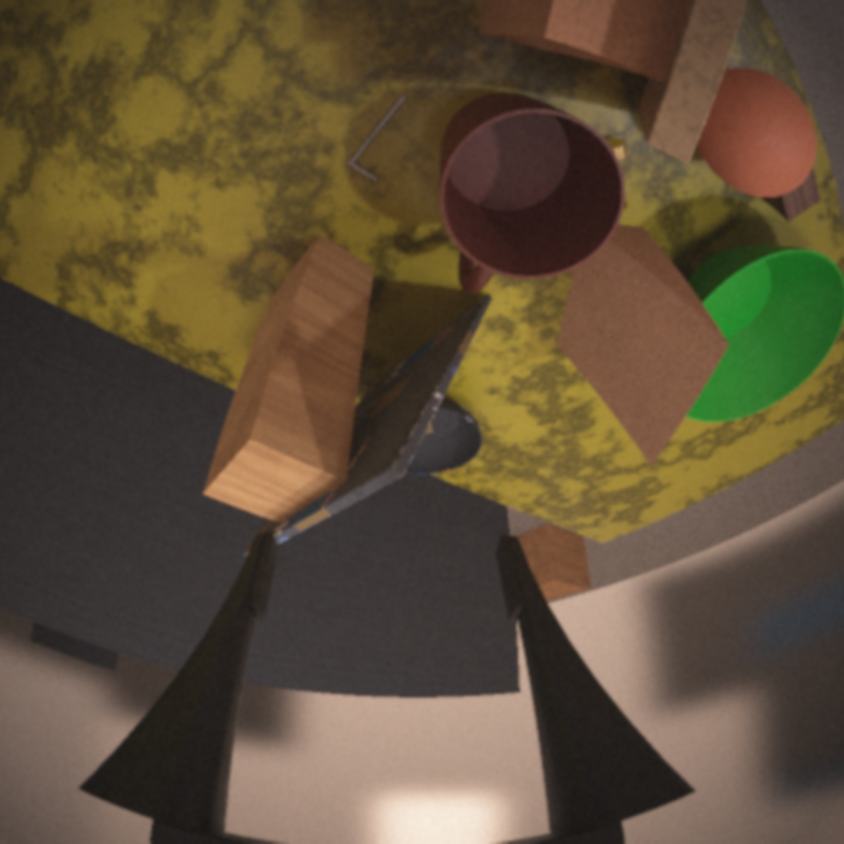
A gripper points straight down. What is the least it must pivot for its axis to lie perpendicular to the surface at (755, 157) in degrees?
38
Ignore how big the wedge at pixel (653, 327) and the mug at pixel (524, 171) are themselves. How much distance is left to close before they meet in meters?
0.029
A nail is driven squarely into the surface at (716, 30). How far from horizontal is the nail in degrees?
64
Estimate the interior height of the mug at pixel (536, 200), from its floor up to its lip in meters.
0.070
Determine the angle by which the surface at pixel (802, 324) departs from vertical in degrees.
33
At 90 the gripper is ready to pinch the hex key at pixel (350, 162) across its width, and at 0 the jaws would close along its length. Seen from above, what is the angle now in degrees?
55
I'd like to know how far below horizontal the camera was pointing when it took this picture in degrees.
37
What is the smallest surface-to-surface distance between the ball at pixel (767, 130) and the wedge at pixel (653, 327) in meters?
0.061
